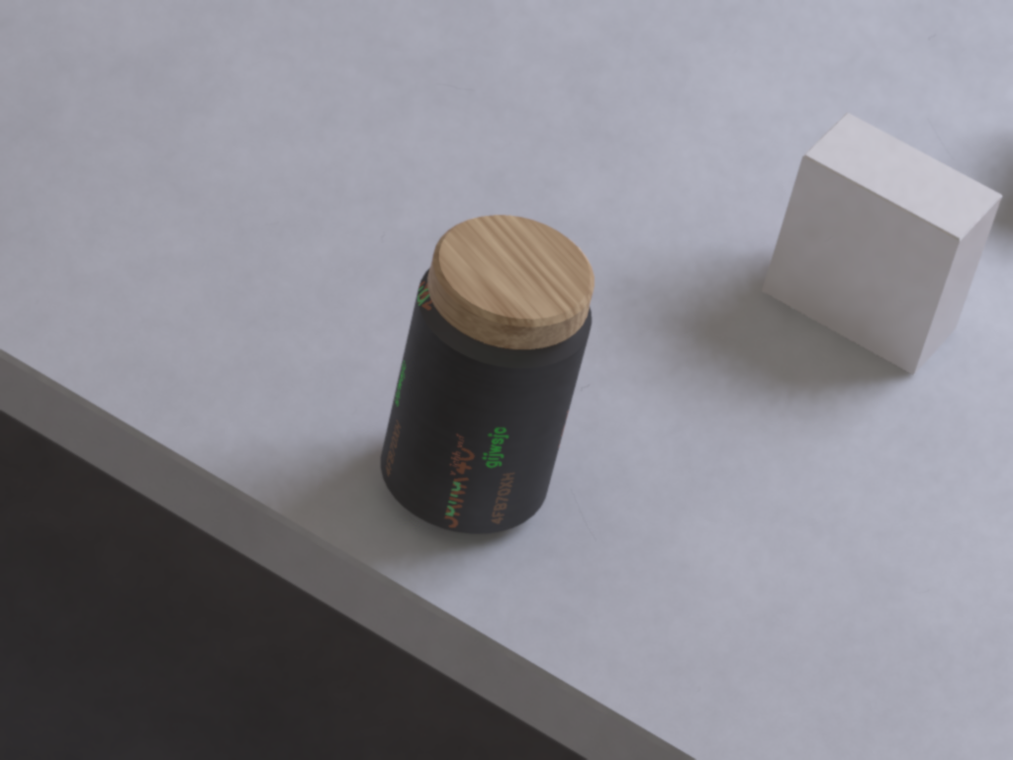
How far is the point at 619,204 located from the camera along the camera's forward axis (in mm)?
1666

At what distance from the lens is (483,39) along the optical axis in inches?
68.07

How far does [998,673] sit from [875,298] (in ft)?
0.586

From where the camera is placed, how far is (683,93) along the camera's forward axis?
67.98 inches

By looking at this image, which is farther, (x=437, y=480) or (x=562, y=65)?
(x=562, y=65)

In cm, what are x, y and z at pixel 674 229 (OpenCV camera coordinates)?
(6.9, -6.2, 166.1)

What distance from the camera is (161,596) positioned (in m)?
2.348

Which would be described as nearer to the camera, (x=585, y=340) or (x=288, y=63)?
(x=585, y=340)

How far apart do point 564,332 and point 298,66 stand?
29.2 centimetres

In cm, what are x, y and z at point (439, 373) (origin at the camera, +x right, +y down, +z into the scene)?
(-2.4, -0.2, 145.8)

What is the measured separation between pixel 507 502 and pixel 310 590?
0.272 ft

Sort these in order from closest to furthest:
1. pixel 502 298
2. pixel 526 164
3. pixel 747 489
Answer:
pixel 502 298, pixel 747 489, pixel 526 164

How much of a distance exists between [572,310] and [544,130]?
0.855ft

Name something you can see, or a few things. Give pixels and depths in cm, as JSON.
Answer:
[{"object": "box", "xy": [880, 242], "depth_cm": 159.4}]

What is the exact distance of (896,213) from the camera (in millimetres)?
1581

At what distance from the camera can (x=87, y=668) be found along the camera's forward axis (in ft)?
7.538

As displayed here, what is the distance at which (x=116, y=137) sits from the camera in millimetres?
1639

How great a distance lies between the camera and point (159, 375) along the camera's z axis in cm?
154.3
